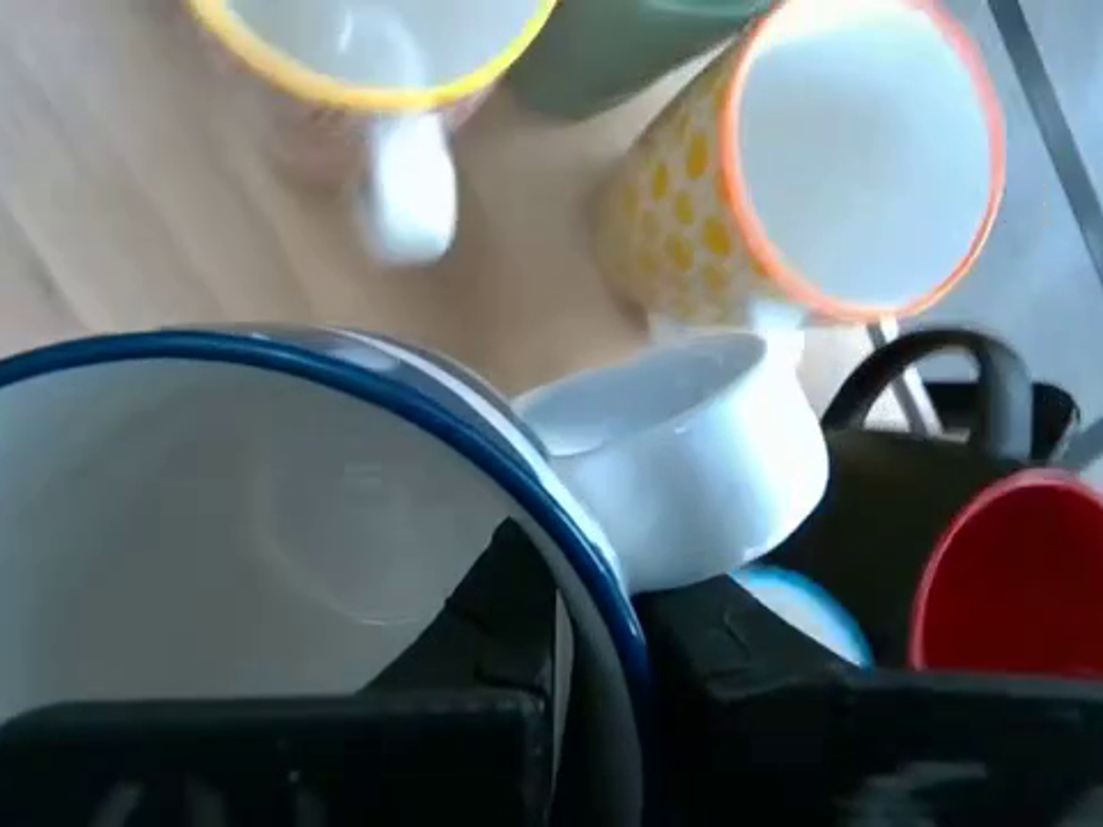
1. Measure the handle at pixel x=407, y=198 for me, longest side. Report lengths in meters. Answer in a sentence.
Measured end to end, the handle at pixel x=407, y=198 is approximately 0.033 m.
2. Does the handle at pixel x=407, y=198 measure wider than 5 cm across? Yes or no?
no
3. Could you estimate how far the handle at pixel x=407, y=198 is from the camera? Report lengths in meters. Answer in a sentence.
The handle at pixel x=407, y=198 lies at roughly 0.165 m from the camera.
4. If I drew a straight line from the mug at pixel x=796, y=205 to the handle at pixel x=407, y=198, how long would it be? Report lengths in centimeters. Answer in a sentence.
As the crow flies, the mug at pixel x=796, y=205 to the handle at pixel x=407, y=198 is 9.6 cm.
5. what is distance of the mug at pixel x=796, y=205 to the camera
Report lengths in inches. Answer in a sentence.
In this image, the depth of the mug at pixel x=796, y=205 is roughly 7.3 in.
